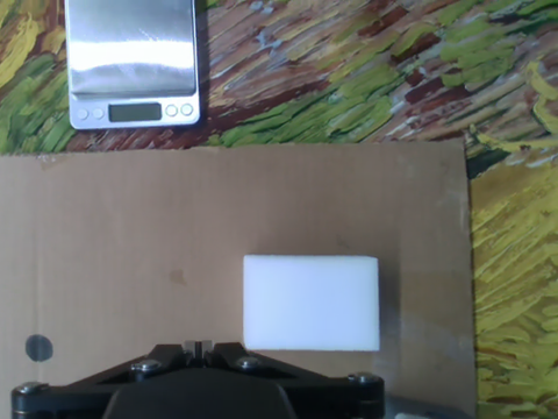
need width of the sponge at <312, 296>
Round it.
7 cm or so.

